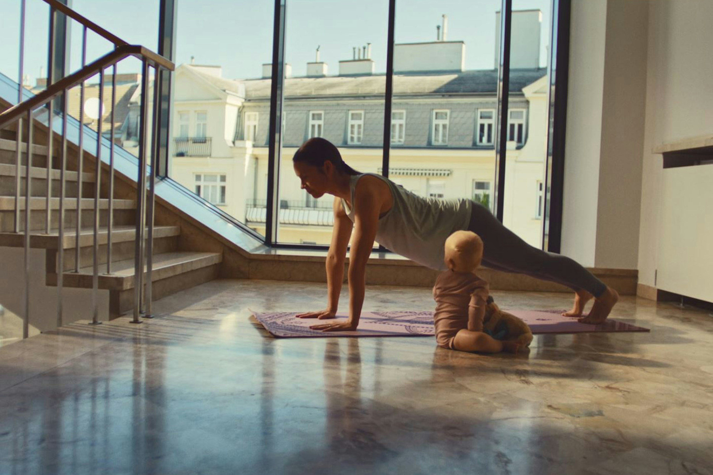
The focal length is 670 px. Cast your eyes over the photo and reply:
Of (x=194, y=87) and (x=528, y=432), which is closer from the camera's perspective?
(x=528, y=432)

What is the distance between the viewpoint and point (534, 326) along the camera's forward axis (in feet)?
9.23

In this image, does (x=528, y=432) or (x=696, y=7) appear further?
(x=696, y=7)

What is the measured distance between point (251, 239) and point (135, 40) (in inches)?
67.5

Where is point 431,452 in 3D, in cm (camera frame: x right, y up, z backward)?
(15, -42, -132)

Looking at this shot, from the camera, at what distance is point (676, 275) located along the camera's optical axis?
3.52 metres

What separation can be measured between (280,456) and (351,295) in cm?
123

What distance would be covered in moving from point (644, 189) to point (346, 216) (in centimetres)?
220

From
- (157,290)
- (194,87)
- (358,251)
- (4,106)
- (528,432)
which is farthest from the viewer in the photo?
(194,87)

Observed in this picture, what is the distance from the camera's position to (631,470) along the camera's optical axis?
1257mm

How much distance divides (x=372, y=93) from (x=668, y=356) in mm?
2922

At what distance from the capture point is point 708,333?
2.83 m

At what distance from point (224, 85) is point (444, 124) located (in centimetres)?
161

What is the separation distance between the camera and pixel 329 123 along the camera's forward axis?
15.8 feet

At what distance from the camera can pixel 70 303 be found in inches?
110

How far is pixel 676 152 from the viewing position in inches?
144

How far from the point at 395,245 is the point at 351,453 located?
1417mm

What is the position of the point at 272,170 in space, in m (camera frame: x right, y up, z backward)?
(-0.59, 0.47, -4.73)

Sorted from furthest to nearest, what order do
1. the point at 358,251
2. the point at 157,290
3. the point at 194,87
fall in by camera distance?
the point at 194,87 → the point at 157,290 → the point at 358,251

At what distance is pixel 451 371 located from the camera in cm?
201

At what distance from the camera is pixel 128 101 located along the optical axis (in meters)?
4.50

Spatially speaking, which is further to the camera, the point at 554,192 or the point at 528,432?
the point at 554,192

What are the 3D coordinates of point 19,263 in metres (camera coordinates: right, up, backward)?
(-1.45, -0.11, -2.90)
